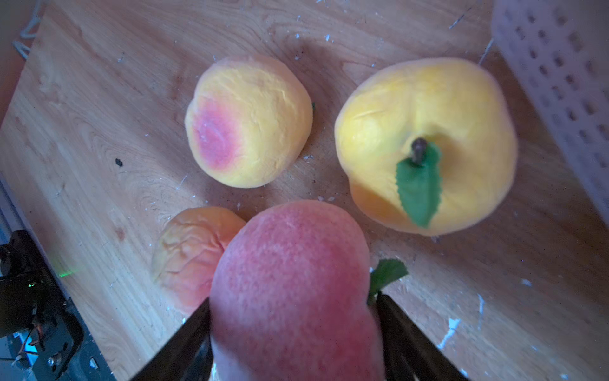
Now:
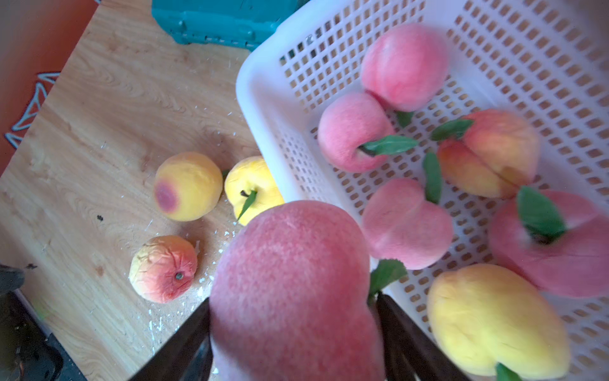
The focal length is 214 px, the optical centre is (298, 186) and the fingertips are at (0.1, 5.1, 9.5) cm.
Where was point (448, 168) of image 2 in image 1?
out of view
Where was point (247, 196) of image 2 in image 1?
[406, 147]
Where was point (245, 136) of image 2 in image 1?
[350, 41]
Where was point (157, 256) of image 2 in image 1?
[195, 247]
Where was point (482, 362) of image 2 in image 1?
out of view
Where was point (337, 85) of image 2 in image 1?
out of view
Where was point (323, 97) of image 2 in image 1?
out of view
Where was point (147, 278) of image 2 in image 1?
[178, 286]
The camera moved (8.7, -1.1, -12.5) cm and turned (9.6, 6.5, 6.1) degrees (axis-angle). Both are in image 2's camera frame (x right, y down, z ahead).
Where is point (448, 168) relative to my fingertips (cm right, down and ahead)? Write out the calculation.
In image 1: out of view, so can't triangulate
Depth by eye ≈ 19.3 cm
Right of the camera = (x − centre x) × depth / focal length = (448 − 298) × 19.3 / 214 = 13.5 cm
Down from the camera = (y − centre y) × depth / focal length = (168 − 186) × 19.3 / 214 = -1.6 cm
Offset = (right, down, depth) − fingertips = (13.5, -1.6, 19.3) − (0.1, 5.1, 9.5) = (13.4, -6.7, 9.8) cm
Would closing now pinch that exact spot? no
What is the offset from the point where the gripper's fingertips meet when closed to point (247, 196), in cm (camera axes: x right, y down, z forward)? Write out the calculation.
In image 1: (406, 147)
Lens distortion: small
Without the rotation = (406, 147) rotated by (-9.6, -6.5, -6.1) degrees = (373, 175)
Parallax in x = 373 − 247 = 126 px
Pixels from centre = 373 − 298 = 75 px
Depth = (focal length × move right − pixels from centre × move ahead) / parallax = (214 × 8.7 − 75 × (-12.5)) / 126 = (1861.8 − (-937.5)) / 126 = 2799.3 / 126 = 22.2 cm
Right of the camera = (x − centre x) × depth / focal length = (247 − 298) × 22.2 / 214 = -5.3 cm
Down from the camera = (y − centre y) × depth / focal length = (196 − 186) × 22.2 / 214 = 1.0 cm
Offset = (right, down, depth) − fingertips = (-5.3, 1.0, 22.2) − (0.1, 5.1, 9.5) = (-5.4, -4.1, 12.7) cm
Would closing now pinch that exact spot? no
